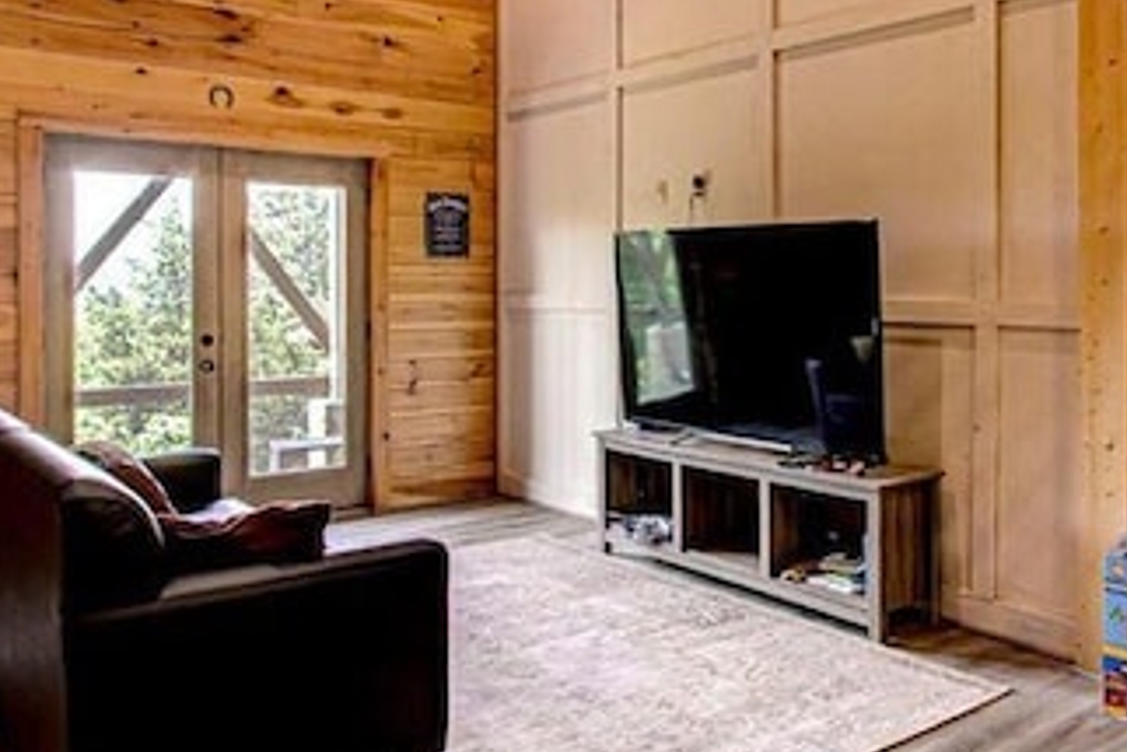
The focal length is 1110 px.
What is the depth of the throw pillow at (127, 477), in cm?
318.3
